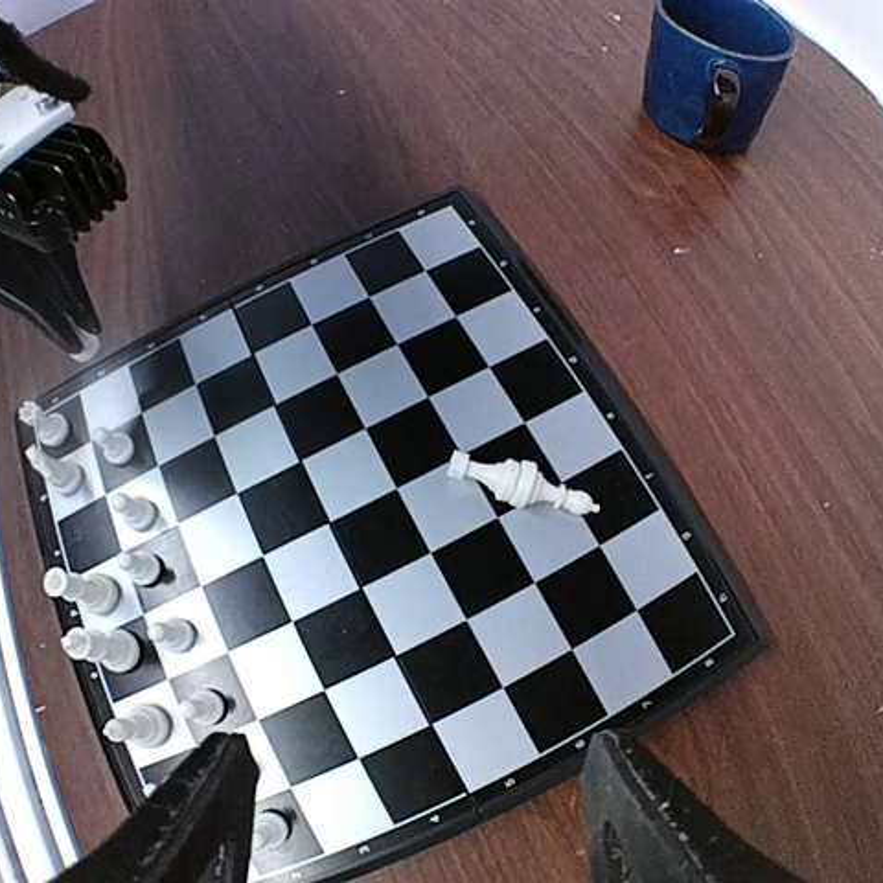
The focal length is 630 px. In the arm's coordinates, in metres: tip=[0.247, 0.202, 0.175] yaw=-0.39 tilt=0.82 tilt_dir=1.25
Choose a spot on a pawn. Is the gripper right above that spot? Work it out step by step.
Pawn: at (148, 725)
Spot straight below the gripper: (445, 724)
Offset right in the picture ~ -0.124 m
Offset up in the picture ~ -0.007 m
Picture right, in the arm's axes = (cos(yaw), sin(yaw)) = (cos(-0.39), sin(-0.39)) = (0.925, -0.380)
Picture up, in the arm's axes = (-sin(yaw), cos(yaw)) = (0.380, 0.925)
Move = offset right * picture right + offset up * picture up = -0.124 * (0.925, -0.380) + (-0.007) * (0.380, 0.925) = (-0.117, 0.041) m
Target = tip + move = (0.247, 0.202) + (-0.117, 0.041) = (0.130, 0.243) m
Length of the move = sqrt((-0.117)**2 + 0.041**2) = 0.124 m
Lined up (within 0.02 m)? 0.124 >= 0.02, so no
